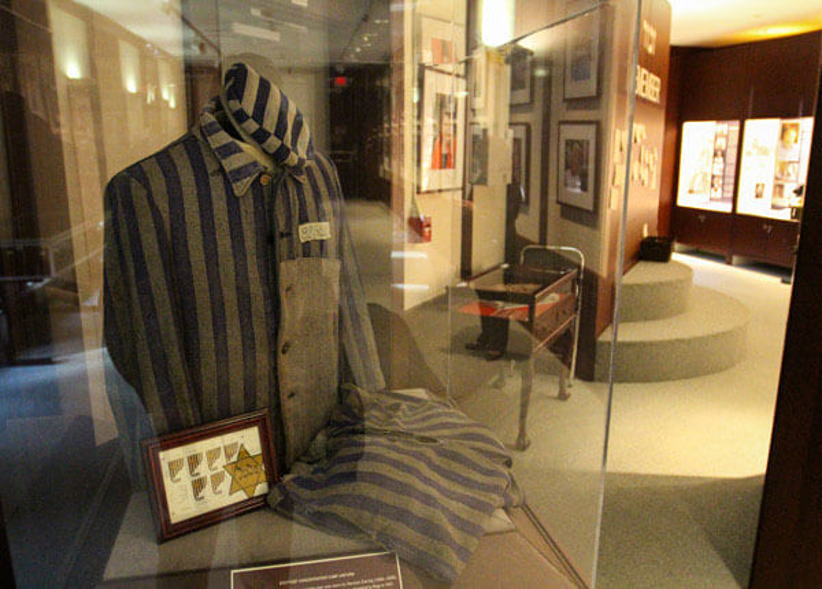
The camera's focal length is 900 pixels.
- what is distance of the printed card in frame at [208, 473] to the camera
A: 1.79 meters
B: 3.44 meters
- A: 1.79 meters
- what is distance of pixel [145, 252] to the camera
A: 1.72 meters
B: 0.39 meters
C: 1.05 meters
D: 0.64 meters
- A: 1.72 meters
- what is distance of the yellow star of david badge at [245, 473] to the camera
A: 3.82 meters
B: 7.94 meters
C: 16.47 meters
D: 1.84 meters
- D: 1.84 meters
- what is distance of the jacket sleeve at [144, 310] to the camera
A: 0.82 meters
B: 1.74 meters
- B: 1.74 meters
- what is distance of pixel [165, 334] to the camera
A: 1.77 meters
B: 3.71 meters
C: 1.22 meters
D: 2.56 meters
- A: 1.77 meters
